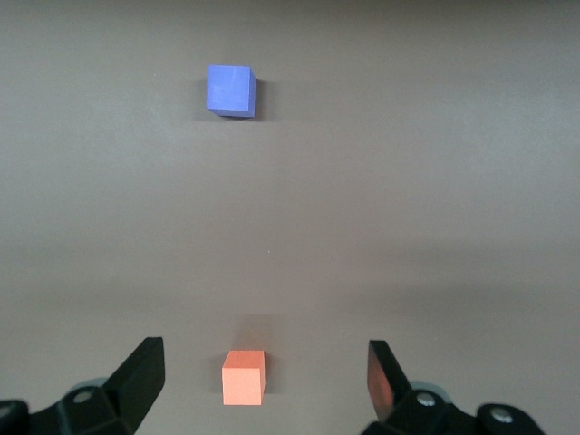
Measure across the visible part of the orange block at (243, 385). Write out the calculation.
Physical size: about 8.2 cm
Opposite edges: (243, 351), (243, 405)
Apparent size = 405 - 351 = 54 px
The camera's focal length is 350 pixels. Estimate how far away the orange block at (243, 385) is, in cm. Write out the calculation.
Depth = focal length * physical size / apparent size = 350 * 8.2 / 54 = 53.1 cm
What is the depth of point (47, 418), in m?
0.104
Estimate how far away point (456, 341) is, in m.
0.587
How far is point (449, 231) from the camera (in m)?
0.562
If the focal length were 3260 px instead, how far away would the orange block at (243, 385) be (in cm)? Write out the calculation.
Depth = focal length * physical size / apparent size = 3260 * 8.2 / 54 = 495.0 cm
